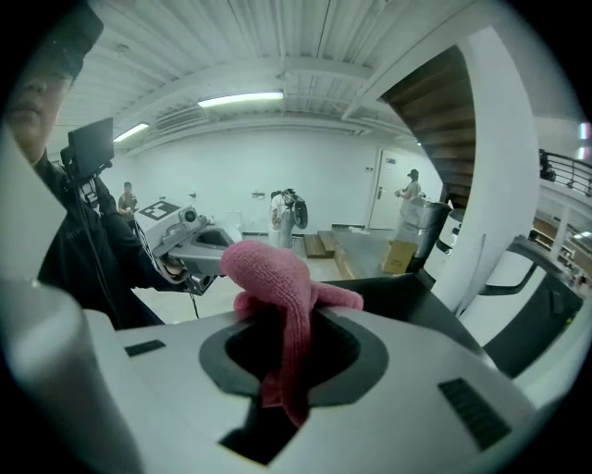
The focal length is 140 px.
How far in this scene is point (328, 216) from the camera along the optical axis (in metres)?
3.479

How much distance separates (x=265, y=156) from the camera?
2.911 meters

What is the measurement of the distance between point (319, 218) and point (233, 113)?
3.251m

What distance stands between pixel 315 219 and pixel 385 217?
6.542 ft

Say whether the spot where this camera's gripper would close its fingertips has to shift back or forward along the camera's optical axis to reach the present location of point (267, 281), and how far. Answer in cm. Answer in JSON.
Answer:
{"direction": "back", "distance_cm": 2.5}

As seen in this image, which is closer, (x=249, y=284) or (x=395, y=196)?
(x=249, y=284)

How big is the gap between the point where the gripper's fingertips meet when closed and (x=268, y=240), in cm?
332.7

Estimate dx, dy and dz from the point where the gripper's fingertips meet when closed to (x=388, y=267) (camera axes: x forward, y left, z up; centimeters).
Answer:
(170.5, -140.2, -41.9)

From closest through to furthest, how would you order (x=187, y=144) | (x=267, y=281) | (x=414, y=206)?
(x=267, y=281) → (x=414, y=206) → (x=187, y=144)

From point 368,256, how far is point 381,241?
91.0cm

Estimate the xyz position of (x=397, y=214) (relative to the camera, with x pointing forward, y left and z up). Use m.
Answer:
(3.440, -2.963, 0.597)

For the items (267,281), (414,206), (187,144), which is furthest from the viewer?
(187,144)

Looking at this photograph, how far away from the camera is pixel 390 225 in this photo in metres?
3.574

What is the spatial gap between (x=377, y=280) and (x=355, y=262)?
6.614ft

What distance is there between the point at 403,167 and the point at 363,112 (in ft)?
6.552

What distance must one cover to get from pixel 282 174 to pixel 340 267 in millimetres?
2354

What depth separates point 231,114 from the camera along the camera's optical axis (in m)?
2.432

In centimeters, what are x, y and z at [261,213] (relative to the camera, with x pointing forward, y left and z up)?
(343.0, 81.0, 54.7)

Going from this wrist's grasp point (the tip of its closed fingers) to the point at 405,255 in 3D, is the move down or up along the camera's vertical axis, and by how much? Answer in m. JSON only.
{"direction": "down", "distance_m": 0.243}

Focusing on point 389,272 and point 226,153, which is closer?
point 389,272

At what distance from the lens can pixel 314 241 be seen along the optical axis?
327.4 centimetres

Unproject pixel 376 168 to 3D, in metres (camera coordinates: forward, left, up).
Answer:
(2.989, -2.074, 1.649)

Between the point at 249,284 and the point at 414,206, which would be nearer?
the point at 249,284

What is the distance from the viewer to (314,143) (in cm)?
279.6

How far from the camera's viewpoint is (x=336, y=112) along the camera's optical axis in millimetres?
2310

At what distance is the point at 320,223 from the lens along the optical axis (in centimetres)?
355.8

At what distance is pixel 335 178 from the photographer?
310.5 centimetres
